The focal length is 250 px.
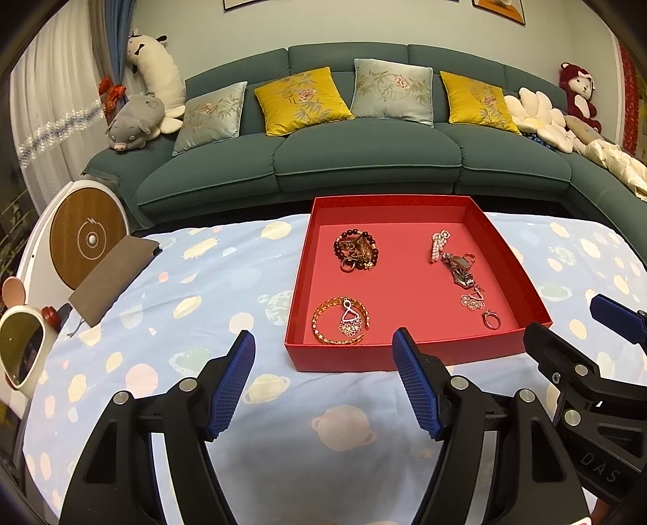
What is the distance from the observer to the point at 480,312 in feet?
0.774

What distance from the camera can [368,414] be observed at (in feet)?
0.588

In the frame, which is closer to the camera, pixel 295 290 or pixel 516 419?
pixel 516 419

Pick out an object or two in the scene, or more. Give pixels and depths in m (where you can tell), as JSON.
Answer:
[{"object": "dark beaded bracelet", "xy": [356, 250]}, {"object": "shallow red cardboard tray", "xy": [402, 296], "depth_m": 0.268}, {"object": "gold bangle", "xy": [339, 321]}]

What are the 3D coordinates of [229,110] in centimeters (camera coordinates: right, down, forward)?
(-48.9, -82.9, 102.8)

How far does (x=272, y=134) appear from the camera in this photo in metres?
1.025

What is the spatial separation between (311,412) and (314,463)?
1.77 inches

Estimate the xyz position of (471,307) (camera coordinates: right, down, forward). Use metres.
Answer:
(0.162, 0.040, 0.242)

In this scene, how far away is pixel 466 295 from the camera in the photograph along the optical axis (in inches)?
10.03

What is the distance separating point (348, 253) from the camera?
32.5cm

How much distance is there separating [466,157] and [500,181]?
0.183 metres

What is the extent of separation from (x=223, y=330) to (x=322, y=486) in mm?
189

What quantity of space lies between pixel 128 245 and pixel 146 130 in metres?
0.898

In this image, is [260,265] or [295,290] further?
[260,265]

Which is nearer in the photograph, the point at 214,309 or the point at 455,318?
the point at 455,318

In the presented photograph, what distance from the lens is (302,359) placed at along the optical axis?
195 millimetres

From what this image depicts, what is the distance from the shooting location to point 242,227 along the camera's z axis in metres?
0.407

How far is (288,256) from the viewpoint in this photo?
340mm
